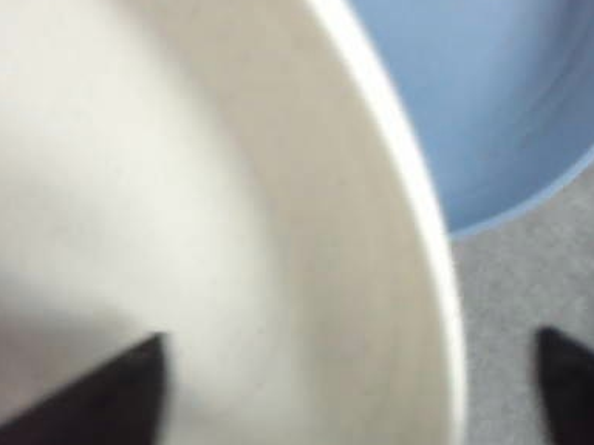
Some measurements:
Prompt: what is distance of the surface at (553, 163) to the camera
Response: 20.4 centimeters

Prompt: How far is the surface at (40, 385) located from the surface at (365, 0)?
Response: 15.1 centimeters

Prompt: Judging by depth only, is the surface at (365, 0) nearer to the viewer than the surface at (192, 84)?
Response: no

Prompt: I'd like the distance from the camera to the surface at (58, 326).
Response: 14.5 centimeters

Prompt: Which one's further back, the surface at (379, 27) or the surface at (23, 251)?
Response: the surface at (379, 27)

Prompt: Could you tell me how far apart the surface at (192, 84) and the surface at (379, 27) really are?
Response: 13.0 centimeters

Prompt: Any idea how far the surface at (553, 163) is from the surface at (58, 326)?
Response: 14.3 centimeters

